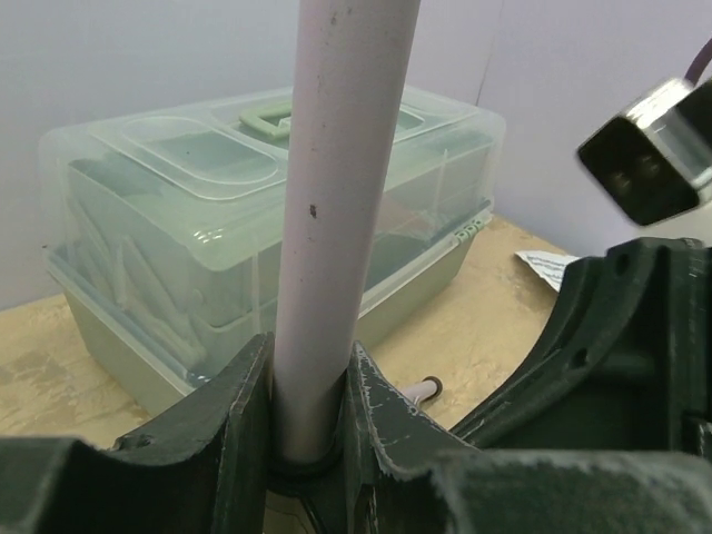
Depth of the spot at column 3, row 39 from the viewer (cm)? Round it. 37 cm
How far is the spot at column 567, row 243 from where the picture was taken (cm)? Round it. 79 cm
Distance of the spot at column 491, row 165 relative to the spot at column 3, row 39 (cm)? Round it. 46 cm
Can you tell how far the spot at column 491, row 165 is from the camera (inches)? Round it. 21 in
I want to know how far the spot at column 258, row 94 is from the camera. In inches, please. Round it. 18 in
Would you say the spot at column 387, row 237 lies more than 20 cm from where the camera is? yes
